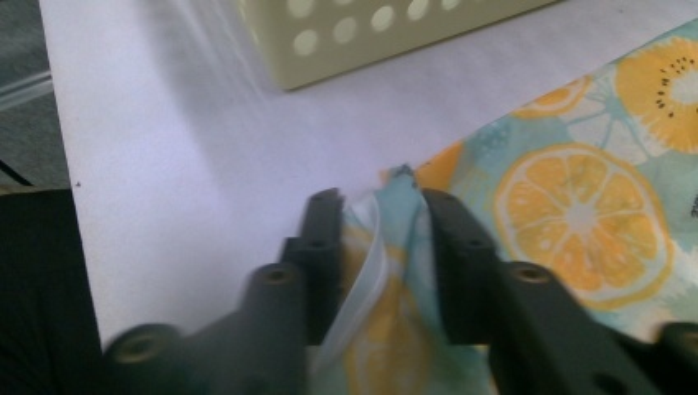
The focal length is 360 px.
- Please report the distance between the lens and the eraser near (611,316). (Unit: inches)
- I don't see an eraser.
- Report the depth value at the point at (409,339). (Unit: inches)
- 3.1 in
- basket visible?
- Yep
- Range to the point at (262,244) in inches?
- 4.6 in
